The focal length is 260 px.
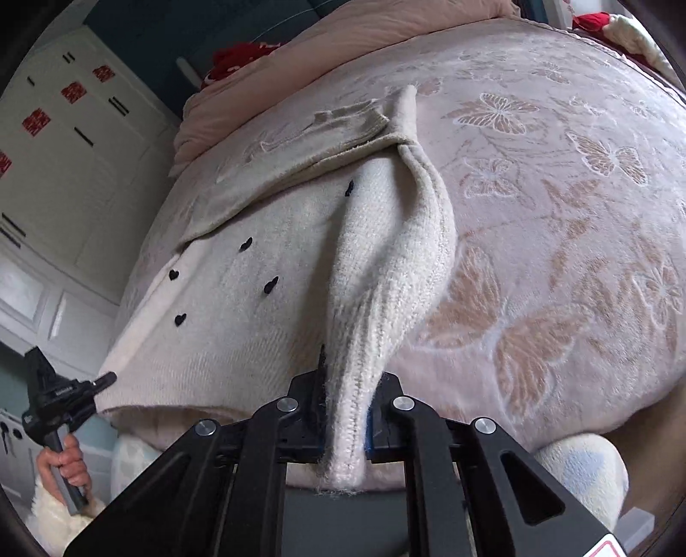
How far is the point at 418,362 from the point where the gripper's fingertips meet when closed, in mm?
78

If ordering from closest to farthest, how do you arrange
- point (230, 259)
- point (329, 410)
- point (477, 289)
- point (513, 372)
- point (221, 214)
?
point (329, 410) < point (513, 372) < point (477, 289) < point (230, 259) < point (221, 214)

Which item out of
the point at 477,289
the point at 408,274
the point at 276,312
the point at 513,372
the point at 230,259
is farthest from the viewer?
the point at 230,259

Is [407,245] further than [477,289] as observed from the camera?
No

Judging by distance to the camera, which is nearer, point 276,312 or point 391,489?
point 391,489

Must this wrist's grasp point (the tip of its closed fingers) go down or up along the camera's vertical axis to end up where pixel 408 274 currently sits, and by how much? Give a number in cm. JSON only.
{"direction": "up", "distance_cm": 4.1}

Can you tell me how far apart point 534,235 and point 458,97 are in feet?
0.980

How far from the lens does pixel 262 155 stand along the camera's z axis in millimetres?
471

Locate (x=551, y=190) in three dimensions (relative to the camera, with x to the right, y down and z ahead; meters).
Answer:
(0.199, -0.090, 0.185)

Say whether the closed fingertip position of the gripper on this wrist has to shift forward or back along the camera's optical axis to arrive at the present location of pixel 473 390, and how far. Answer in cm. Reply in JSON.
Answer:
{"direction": "forward", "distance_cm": 2.4}

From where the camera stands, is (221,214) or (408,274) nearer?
(408,274)

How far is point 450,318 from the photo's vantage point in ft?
0.610

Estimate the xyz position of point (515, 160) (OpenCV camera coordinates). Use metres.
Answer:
(0.185, -0.133, 0.220)

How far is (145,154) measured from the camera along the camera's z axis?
124.6cm

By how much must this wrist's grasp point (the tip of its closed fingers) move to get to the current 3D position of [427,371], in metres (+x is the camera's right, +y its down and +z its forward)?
(0.059, 0.026, 0.046)

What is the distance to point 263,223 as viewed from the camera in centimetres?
32.4

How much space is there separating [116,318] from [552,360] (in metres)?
0.893

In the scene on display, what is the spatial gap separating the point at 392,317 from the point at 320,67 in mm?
959

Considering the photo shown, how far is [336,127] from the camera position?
0.376 m

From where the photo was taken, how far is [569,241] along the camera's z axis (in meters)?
0.158

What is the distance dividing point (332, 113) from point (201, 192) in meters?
0.391

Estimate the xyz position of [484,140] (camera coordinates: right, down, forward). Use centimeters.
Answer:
(17.0, -17.3, 25.4)

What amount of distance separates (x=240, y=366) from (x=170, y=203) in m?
0.809

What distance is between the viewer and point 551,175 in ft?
0.627

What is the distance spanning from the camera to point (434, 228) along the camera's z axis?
0.477 ft

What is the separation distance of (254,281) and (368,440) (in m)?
0.227

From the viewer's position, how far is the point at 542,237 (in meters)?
0.173
